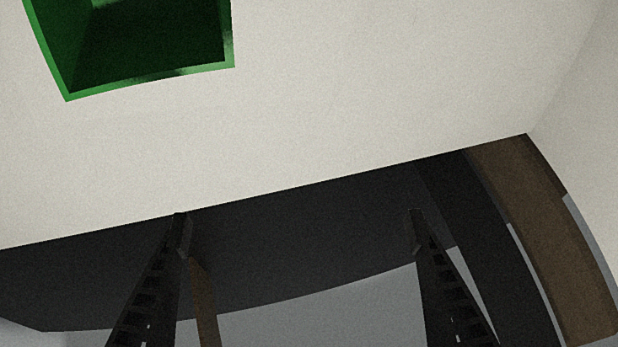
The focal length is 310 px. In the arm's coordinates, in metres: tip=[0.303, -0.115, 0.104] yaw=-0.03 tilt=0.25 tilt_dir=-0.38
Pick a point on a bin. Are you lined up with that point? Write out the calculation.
Bin: pixel (127, 27)
Going straight down, the gripper lands at: (244, 31)
Error right in the picture ≈ -0.085 m
Error up in the picture ≈ 0.028 m
Picture right, in the arm's axes = (cos(yaw), sin(yaw)) = (cos(-0.03), sin(-0.03)) = (1.000, -0.030)
Picture up, in the arm's axes = (-sin(yaw), cos(yaw)) = (0.030, 1.000)
Move = error right * picture right + error up * picture up = -0.085 * (1.000, -0.030) + 0.028 * (0.030, 1.000) = (-0.084, 0.031) m
Target = tip + move = (0.303, -0.115) + (-0.084, 0.031) = (0.219, -0.084) m
Length of the move = sqrt((-0.084)^2 + 0.031^2) = 0.090 m
Lined up (within 0.02 m)? 0.090 >= 0.02, so no
